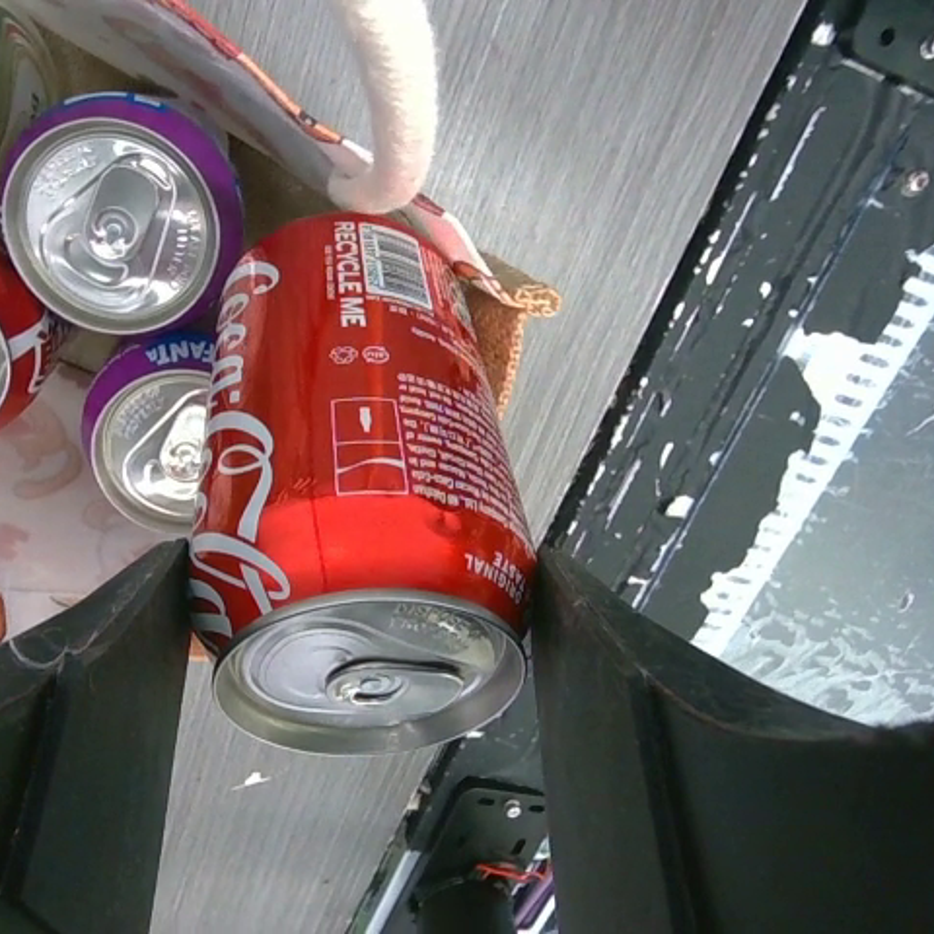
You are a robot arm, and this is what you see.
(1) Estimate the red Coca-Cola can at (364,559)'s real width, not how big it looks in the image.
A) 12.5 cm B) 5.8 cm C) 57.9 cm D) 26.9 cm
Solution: B)
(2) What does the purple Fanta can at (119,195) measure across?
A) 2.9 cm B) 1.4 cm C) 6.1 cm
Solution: C)
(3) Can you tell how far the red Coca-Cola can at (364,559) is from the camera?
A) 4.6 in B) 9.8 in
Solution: A)
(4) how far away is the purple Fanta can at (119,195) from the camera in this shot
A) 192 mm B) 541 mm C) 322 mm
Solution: A)
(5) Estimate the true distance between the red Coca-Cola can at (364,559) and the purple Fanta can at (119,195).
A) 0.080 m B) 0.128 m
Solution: B)
